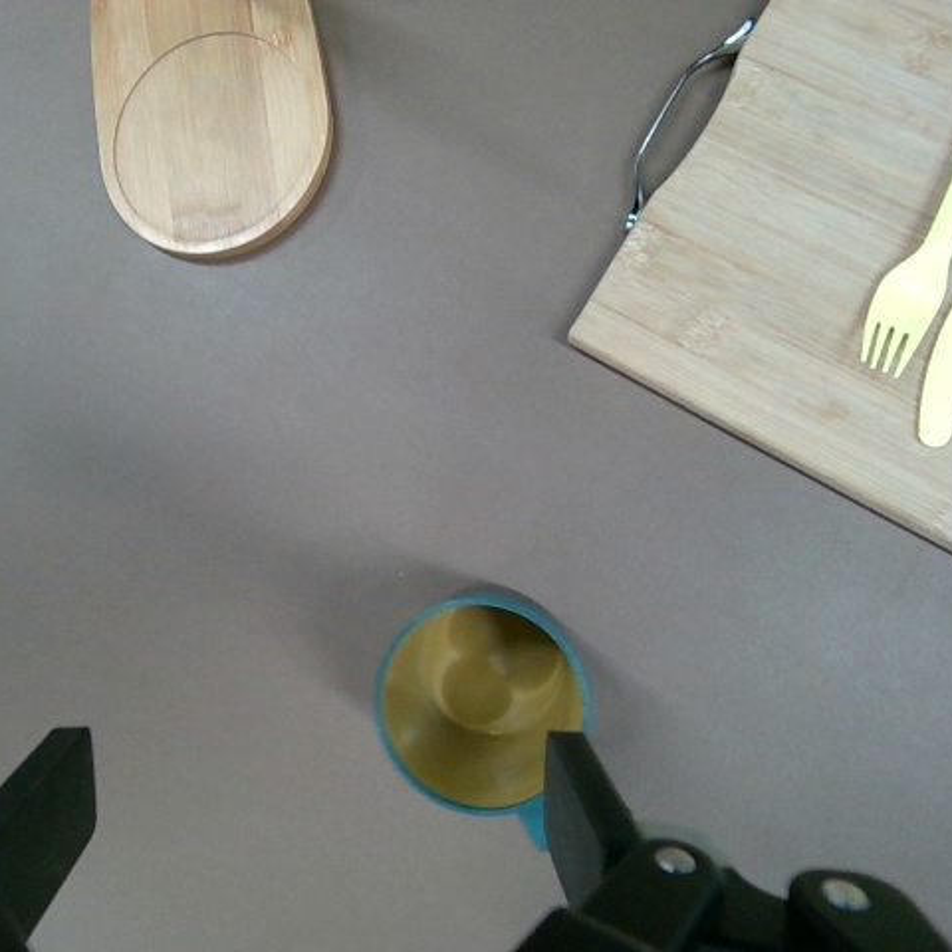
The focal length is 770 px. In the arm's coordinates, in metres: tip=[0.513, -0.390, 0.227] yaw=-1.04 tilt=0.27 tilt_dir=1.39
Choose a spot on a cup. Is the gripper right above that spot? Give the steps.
Cup: pixel (482, 675)
Spot straight below the gripper: (441, 644)
Gap right in the image: about 0.020 m
Gap up in the image: about -0.015 m
Image right, in the arm's axes = (cos(yaw), sin(yaw)) = (cos(-1.04), sin(-1.04)) = (0.506, -0.862)
Image up, in the arm's axes = (-sin(yaw), cos(yaw)) = (0.862, 0.506)
Move = gap right * image right + gap up * image up = 0.020 * (0.506, -0.862) + (-0.015) * (0.862, 0.506) = (-0.003, -0.025) m
New position = tip + move = (0.513, -0.390) + (-0.003, -0.025) = (0.510, -0.415) m
Distance to move = sqrt((-0.003)^2 + (-0.025)^2) = 0.025 m
Lined up (within 0.02 m)? 0.025 >= 0.02, so no
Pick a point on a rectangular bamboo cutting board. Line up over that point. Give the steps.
Rectangular bamboo cutting board: pixel (728, 302)
Spot straight below the gripper: (441, 644)
Gap right in the image: about 0.141 m
Gap up in the image: about 0.161 m
Image right, in the arm's axes = (cos(yaw), sin(yaw)) = (cos(-1.04), sin(-1.04)) = (0.506, -0.862)
Image up, in the arm's axes = (-sin(yaw), cos(yaw)) = (0.862, 0.506)
Move = gap right * image right + gap up * image up = 0.141 * (0.506, -0.862) + 0.161 * (0.862, 0.506) = (0.210, -0.040) m
New position = tip + move = (0.513, -0.390) + (0.210, -0.040) = (0.723, -0.430) m
Distance to move = sqrt(0.210^2 + (-0.040)^2) = 0.214 m
Already lined up (within 0.02 m)? 0.214 >= 0.02, so no
